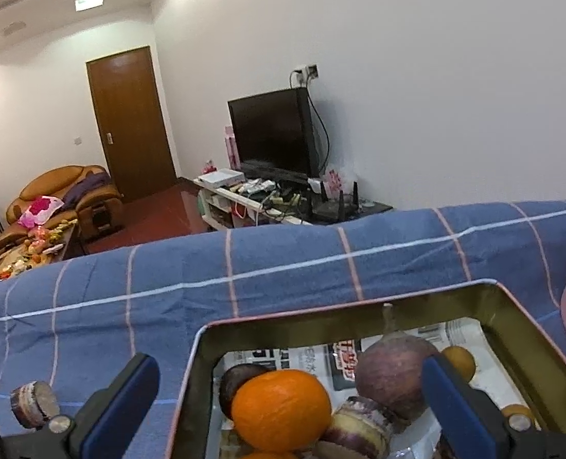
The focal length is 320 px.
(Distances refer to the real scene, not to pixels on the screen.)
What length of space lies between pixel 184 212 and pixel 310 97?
6.865 ft

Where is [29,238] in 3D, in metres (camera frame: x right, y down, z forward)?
(-1.869, 0.001, 1.775)

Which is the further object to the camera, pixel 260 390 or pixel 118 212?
pixel 118 212

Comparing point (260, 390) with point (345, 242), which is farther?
point (345, 242)

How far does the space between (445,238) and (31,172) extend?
14.637 ft

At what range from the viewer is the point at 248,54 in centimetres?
187.2

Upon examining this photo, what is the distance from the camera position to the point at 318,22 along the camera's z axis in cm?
128.2

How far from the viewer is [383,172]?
1306 mm

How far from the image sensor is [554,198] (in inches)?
27.04

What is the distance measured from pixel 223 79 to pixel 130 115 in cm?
213.7

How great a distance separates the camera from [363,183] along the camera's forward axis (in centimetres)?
142.9

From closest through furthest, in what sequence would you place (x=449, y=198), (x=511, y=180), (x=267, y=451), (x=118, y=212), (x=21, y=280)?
(x=267, y=451), (x=21, y=280), (x=511, y=180), (x=449, y=198), (x=118, y=212)

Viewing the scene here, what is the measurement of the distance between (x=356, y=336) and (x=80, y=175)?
12.917ft

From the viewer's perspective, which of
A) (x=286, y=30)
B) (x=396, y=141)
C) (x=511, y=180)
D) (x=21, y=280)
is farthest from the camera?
(x=286, y=30)

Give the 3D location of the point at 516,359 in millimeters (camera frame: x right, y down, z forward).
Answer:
(154, 80, 151)

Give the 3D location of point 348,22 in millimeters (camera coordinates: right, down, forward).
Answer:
(275, -915, 1140)

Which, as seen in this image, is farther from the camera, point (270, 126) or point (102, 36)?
point (102, 36)

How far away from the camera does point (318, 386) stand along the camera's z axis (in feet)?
0.426

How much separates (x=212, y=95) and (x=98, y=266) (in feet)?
8.666

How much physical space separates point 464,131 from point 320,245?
96.5 cm

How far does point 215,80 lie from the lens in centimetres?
241.2

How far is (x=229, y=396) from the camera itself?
0.151m

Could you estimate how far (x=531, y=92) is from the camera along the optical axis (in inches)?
25.55
